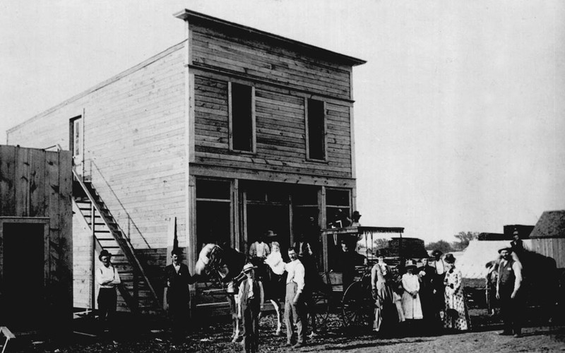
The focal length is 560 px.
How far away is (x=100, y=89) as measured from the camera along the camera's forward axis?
20.8 metres

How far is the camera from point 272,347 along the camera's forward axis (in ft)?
38.0

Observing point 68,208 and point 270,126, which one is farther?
point 270,126

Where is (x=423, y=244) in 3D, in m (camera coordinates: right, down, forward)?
(7.03, 3.40, 28.05)

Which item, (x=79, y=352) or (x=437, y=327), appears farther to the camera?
(x=437, y=327)

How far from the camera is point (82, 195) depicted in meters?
20.3

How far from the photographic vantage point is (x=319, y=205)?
20359 mm

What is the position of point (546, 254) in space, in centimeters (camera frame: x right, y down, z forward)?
(1096, 324, 2336)

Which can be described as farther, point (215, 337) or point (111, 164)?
point (111, 164)

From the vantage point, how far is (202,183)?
17125 millimetres

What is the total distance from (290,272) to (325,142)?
30.7 feet

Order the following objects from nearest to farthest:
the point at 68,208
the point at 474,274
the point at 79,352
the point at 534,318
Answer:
the point at 79,352 → the point at 68,208 → the point at 534,318 → the point at 474,274

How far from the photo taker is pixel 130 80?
19422 millimetres

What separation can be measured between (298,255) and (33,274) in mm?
5925

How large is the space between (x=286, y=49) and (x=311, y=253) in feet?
24.8

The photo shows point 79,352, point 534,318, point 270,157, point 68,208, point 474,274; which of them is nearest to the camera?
point 79,352

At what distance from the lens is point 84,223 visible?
18.9m

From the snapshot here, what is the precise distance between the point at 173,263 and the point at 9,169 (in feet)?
13.6

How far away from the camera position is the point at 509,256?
12648mm

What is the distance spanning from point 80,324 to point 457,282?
9.62 meters

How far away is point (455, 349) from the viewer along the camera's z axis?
1095 cm

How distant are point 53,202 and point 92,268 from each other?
17.0ft

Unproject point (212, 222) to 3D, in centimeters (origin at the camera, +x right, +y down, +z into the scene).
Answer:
(-217, 141, 1738)
